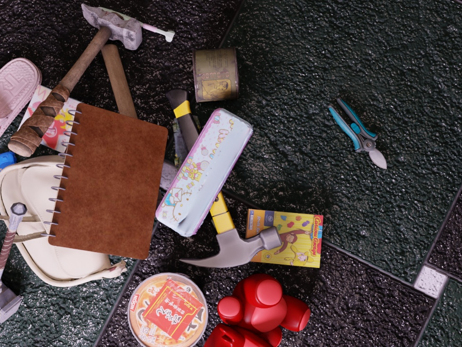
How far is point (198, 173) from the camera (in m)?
0.707
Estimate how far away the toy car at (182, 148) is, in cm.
79.1
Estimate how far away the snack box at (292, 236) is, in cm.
76.9
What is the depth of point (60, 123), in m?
0.742
